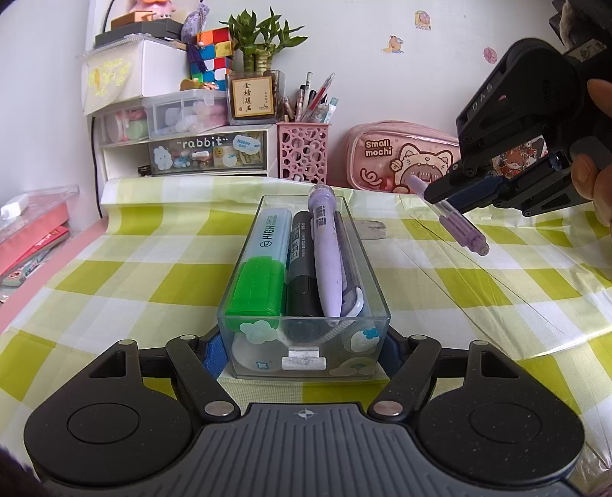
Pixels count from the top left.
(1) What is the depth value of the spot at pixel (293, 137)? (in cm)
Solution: roughly 37.0 centimeters
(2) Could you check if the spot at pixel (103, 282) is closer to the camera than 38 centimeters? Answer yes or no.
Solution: yes
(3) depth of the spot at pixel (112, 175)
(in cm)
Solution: roughly 30.5 centimeters
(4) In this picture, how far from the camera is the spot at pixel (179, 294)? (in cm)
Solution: roughly 19.1 centimeters
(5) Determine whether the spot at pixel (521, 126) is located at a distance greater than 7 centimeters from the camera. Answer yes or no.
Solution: yes
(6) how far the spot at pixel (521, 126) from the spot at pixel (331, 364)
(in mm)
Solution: roughly 164 millimeters
